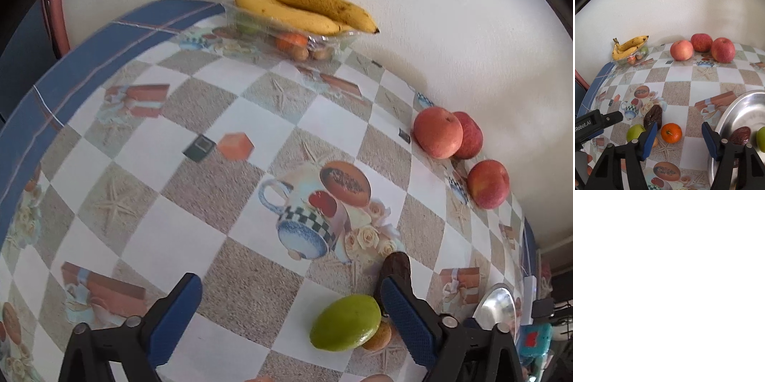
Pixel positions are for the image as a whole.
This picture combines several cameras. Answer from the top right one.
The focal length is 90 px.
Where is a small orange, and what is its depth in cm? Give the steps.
Pixel: (671, 132)
Opposite edges: (660, 133), (682, 133)
Span in pixels = 682 - 660 = 22 px
Real span ~ 3.7 cm
Depth = focal length * real span / span in pixels = 90 * 3.7 / 22 = 15.1 cm
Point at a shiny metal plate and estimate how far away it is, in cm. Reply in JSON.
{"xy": [752, 102], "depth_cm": 13.9}
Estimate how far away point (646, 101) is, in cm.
21.8
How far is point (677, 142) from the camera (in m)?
0.156
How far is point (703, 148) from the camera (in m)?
0.142
